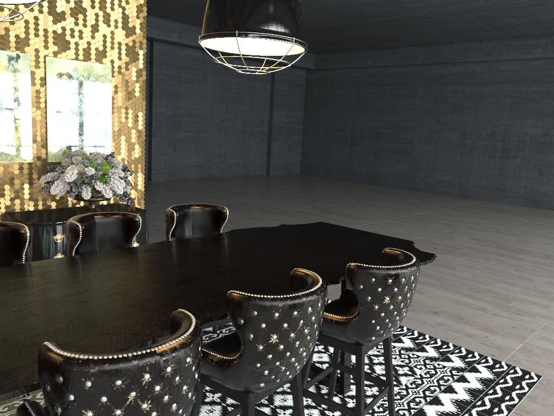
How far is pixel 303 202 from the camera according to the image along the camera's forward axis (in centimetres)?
1136

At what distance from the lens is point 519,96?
1272 centimetres

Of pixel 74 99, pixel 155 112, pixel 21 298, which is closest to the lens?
pixel 21 298

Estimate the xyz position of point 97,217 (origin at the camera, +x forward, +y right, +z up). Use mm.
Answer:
(3182, -1193, -95)

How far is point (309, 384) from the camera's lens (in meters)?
2.74

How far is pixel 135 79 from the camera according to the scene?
5.65 m

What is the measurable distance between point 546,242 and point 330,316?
292 inches

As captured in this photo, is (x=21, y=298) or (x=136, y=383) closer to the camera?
(x=136, y=383)

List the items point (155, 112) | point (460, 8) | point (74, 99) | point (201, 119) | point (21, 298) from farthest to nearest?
point (201, 119) > point (155, 112) > point (460, 8) > point (74, 99) > point (21, 298)

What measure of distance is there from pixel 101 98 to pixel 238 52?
293cm

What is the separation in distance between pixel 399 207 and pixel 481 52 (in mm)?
5269

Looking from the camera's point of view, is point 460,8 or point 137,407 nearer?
point 137,407

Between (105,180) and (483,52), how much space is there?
1174cm

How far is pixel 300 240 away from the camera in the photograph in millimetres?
3526

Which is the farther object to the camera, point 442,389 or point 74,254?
point 442,389

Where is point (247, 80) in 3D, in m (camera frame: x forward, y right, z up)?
(15.86, -0.97, 4.03)

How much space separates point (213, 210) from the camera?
12.4 feet

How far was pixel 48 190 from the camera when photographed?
471 cm

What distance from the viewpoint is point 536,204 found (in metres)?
12.6

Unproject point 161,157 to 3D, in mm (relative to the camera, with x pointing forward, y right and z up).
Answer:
(13713, -3302, 1292)

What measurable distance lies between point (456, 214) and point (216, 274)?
930 centimetres

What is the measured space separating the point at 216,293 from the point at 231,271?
368mm

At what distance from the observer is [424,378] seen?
11.3ft
